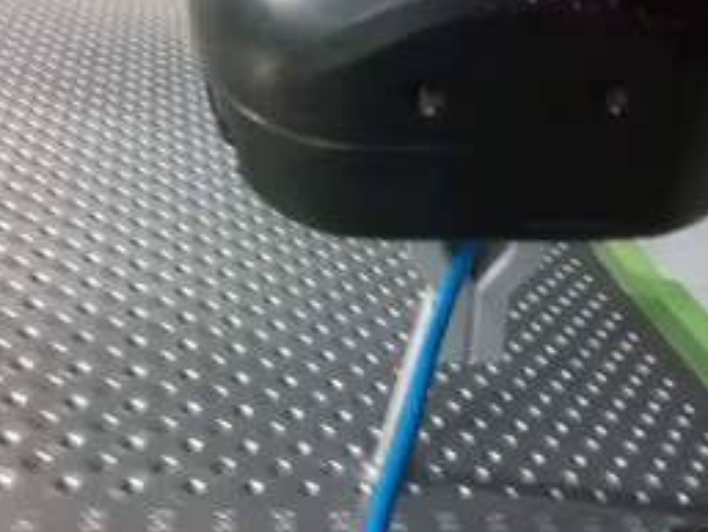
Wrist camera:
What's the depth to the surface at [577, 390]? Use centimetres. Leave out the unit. 39.2
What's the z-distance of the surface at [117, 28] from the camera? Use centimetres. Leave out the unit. 68.6
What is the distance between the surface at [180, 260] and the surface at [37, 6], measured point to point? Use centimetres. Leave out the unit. 37.9
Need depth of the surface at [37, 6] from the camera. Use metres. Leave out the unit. 0.686
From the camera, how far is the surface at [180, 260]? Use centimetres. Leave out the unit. 40.9
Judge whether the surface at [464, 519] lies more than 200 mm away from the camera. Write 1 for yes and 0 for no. 1
